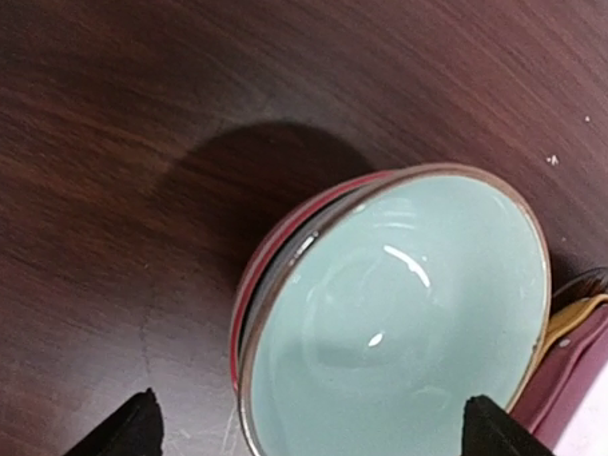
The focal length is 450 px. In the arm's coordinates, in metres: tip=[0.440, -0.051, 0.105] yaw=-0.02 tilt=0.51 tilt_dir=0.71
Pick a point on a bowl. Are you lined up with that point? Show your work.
Bowl: at (404, 304)
Going straight down, the gripper lands at: (222, 294)
Gap right in the picture ≈ 0.063 m
Gap up in the picture ≈ 0.002 m
Picture right, in the arm's axes = (cos(yaw), sin(yaw)) = (cos(-0.02), sin(-0.02)) = (1.000, -0.020)
Picture up, in the arm's axes = (-sin(yaw), cos(yaw)) = (0.020, 1.000)
Move = gap right × picture right + gap up × picture up = 0.063 × (1.000, -0.020) + 0.002 × (0.020, 1.000) = (0.063, 0.001) m
Target = tip + move = (0.440, -0.051) + (0.063, 0.001) = (0.503, -0.050) m
Length of the move = √(0.063² + 0.001²) = 0.063 m
Lined up (within 0.02 m)? 0.063 ≥ 0.02, so no
